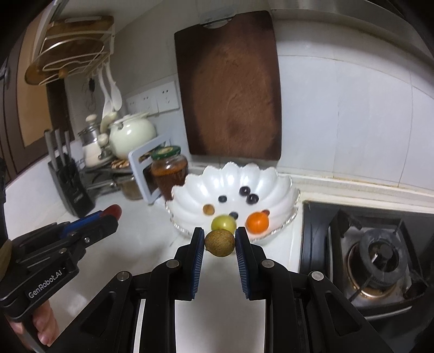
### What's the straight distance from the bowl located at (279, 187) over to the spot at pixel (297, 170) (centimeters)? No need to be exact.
Approximately 9 centimeters.

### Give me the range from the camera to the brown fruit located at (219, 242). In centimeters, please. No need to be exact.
It's roughly 12 centimeters from the lens.

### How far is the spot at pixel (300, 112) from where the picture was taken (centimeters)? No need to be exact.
34 centimeters, roughly.

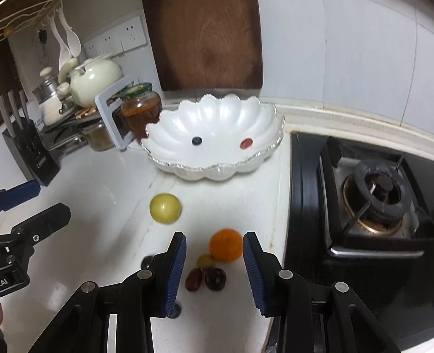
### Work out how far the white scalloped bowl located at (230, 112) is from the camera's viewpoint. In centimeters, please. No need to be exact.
Around 47 centimeters.

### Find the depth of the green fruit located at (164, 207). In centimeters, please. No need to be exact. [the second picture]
I'd estimate 27 centimeters.

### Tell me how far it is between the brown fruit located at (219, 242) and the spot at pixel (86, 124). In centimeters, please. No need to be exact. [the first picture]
My estimate is 77 centimeters.

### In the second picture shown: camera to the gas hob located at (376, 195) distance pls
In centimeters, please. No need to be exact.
Around 22 centimeters.

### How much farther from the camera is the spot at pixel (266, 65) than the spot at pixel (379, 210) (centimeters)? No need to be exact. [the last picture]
by 20 centimeters

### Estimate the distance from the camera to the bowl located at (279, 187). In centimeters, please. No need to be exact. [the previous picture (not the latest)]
The bowl located at (279, 187) sits about 39 centimeters away.

